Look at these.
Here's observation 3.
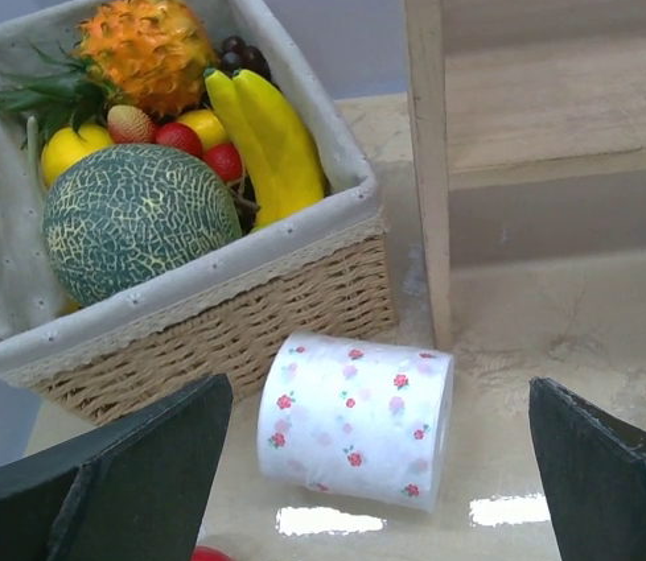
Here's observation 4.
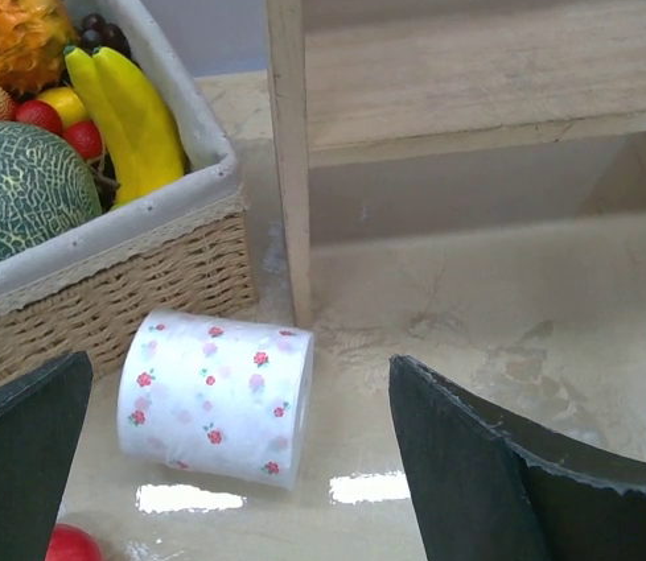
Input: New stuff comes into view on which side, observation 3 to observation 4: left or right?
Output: Right.
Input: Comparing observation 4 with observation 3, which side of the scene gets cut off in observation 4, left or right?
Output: Left.
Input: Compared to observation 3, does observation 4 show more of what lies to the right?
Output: Yes.
